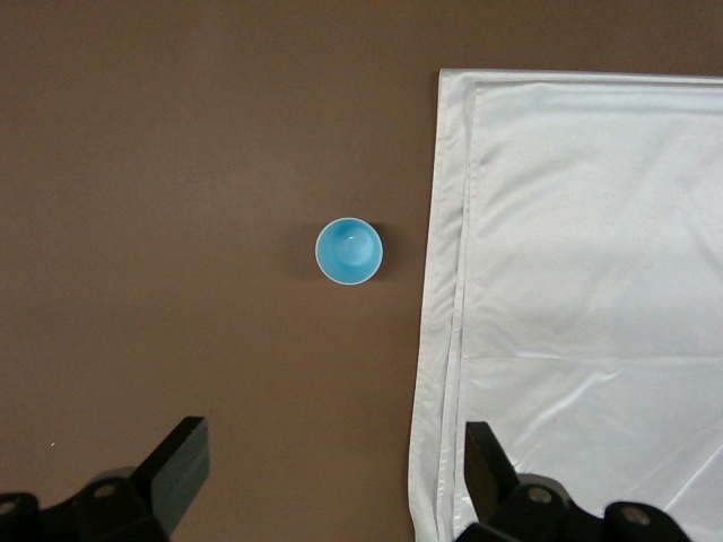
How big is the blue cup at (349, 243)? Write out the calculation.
Actual size ≈ 8.5 cm
Opposite edges: (349, 217), (349, 285)
Size in pixels = 285 − 217 = 68 px
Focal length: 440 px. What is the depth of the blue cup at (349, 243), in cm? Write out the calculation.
Depth = focal length × actual size ÷ size in pixels = 440 × 8.5 ÷ 68 = 55.0 cm
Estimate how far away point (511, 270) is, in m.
0.575
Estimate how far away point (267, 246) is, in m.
0.587
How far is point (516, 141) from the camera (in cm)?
55.3
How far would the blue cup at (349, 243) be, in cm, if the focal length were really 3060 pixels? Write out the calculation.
Depth = focal length × actual size ÷ size in pixels = 3060 × 8.5 ÷ 68 = 382.5 cm
